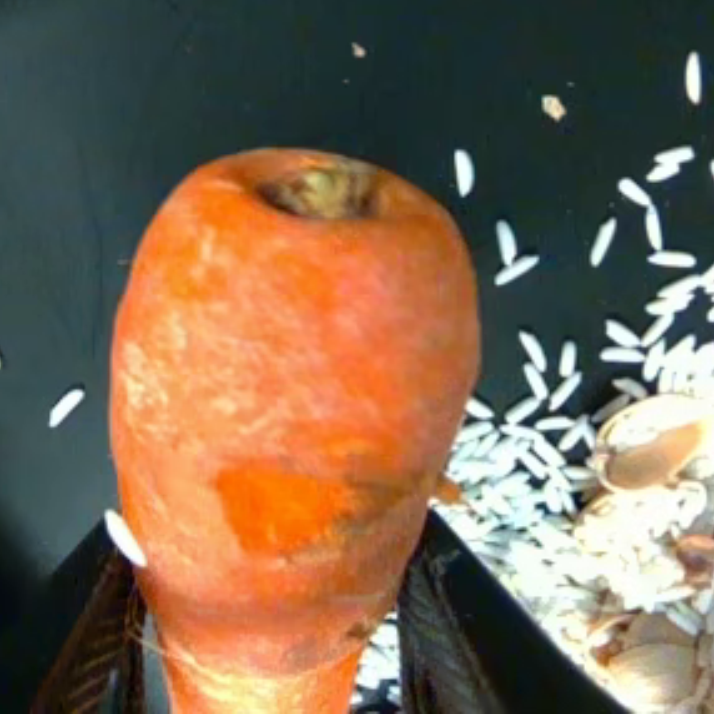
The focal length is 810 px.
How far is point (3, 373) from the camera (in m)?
0.119
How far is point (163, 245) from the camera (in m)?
0.075
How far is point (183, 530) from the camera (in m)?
0.073
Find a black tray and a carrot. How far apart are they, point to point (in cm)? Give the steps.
Black tray: at (73, 23), depth: about 10.7 cm
Carrot: at (295, 338), depth: about 6.7 cm
Offset in the image plane: about 4.8 cm
Depth offset = 10.7 - 6.7 = 4.0 cm
Total distance = sqrt(offset in the image plane^2 + depth offset^2) = sqrt(4.8^2 + 4.0^2) = 6.2 cm
